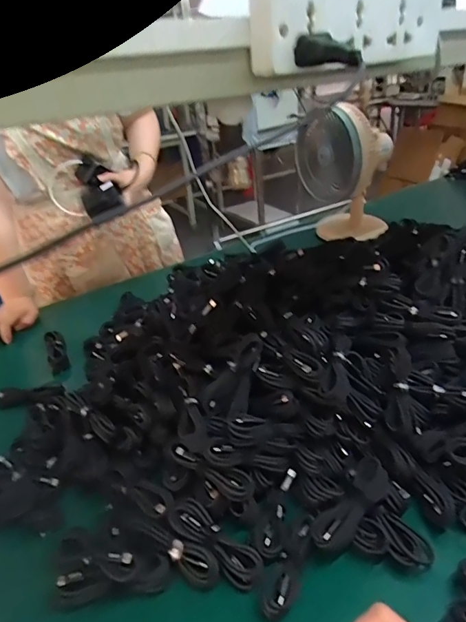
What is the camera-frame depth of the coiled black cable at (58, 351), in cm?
78.2
